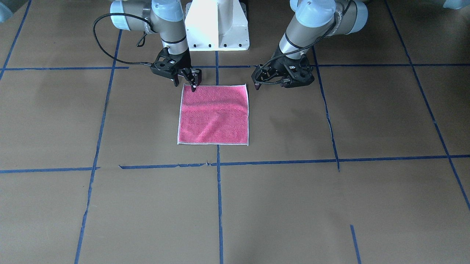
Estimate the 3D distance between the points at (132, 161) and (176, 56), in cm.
36.6
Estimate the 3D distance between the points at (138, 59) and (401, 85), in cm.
104.5
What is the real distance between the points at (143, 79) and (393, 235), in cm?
99.9
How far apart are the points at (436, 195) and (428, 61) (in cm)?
58.3
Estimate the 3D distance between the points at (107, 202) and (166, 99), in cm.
39.3
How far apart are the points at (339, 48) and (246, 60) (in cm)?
40.3
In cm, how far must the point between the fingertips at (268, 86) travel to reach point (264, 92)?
13.5
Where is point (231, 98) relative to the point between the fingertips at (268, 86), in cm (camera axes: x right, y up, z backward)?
-12.3, -2.2, -11.2
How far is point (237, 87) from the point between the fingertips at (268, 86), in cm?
16.9
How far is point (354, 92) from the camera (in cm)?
97.4
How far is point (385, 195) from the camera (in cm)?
81.6
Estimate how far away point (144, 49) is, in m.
1.007
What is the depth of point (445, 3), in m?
0.714
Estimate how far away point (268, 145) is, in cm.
87.6
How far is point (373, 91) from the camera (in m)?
0.981
